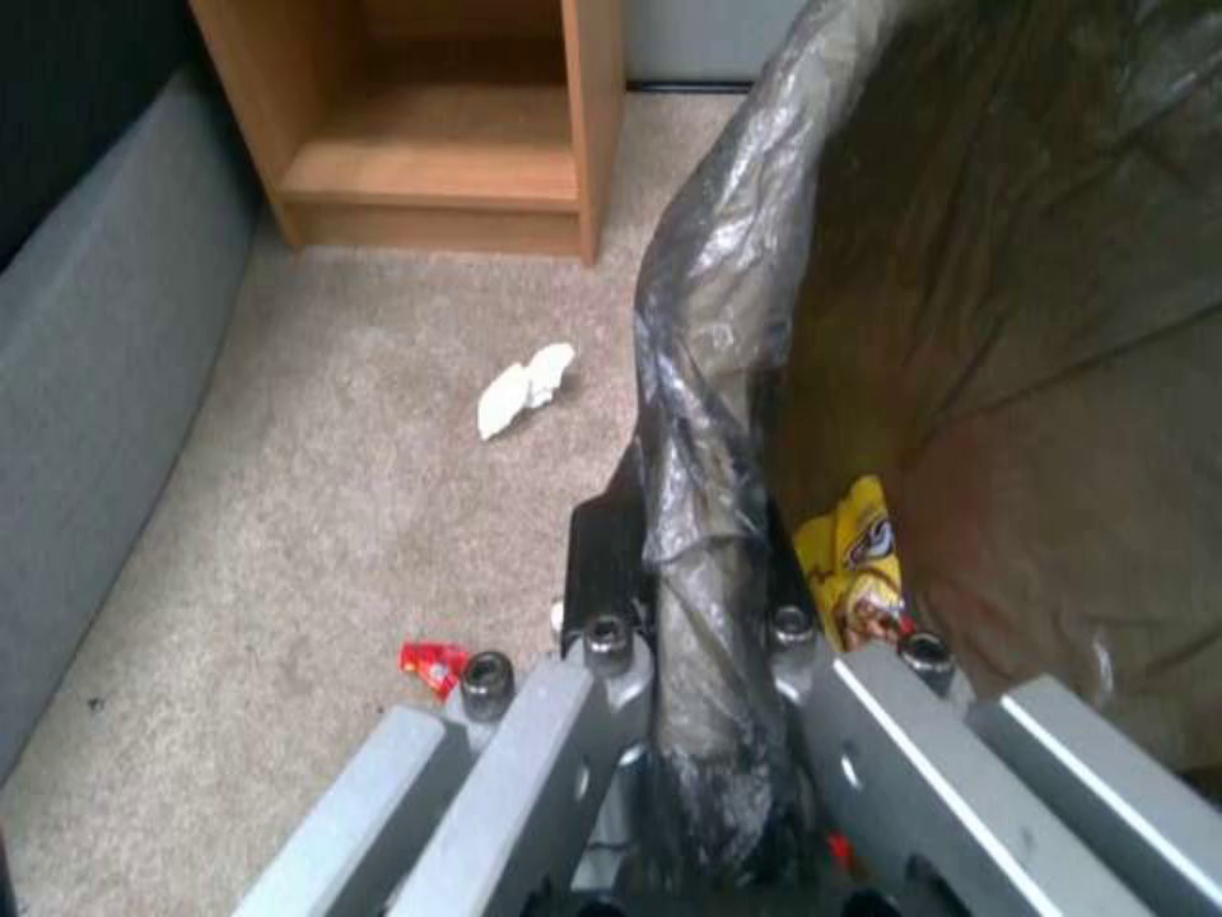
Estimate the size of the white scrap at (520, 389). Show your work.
True size ≈ 11.2 cm
Opposite edges: (478, 415), (574, 356)
Apparent size = sqrt((574 - 478)^2 + (415 - 356)^2) = 113 px
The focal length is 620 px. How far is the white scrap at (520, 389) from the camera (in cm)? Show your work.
Distance = focal length * true size / apparent size = 620 * 11.2 / 113 = 61.5 cm
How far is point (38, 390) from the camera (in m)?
0.447
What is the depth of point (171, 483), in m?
0.642
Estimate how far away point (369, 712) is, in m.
0.517
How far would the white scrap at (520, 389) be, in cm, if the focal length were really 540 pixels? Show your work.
Distance = focal length * true size / apparent size = 540 * 11.2 / 113 = 53.5 cm
